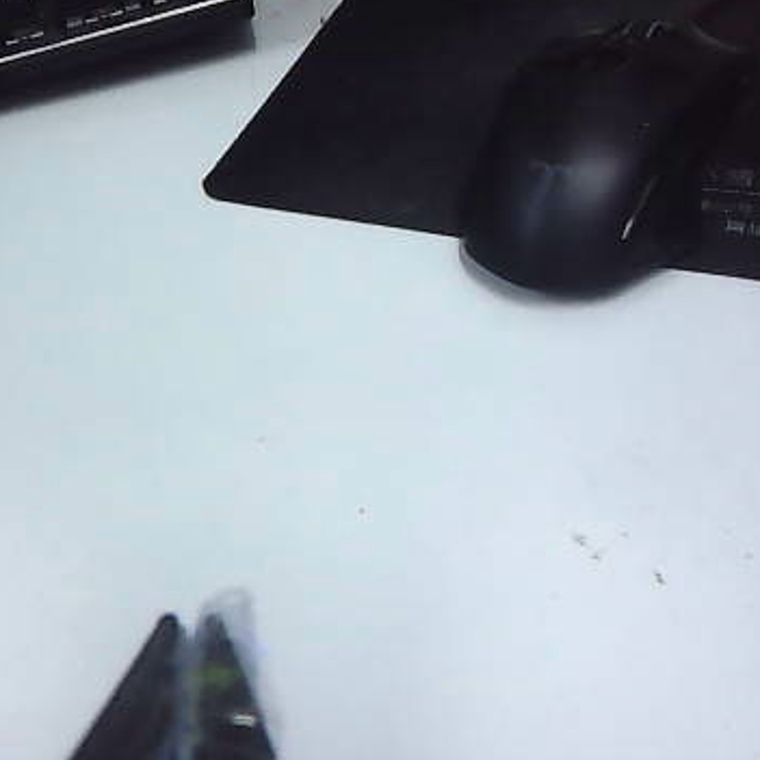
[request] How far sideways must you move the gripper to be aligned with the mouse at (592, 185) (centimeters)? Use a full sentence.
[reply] The lateral shift required before the jaws line up with the mouse at (592, 185) is 8.9 centimeters right.
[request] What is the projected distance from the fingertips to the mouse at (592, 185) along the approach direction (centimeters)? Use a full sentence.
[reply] The forward offset of the mouse at (592, 185) from the gripper's fingertips along the gripper's pointing direction is 17.3 centimeters.
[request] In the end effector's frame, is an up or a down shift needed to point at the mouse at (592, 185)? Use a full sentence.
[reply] In the gripper's own frame, pointing straight at the mouse at (592, 185) requires the gripper to move down.
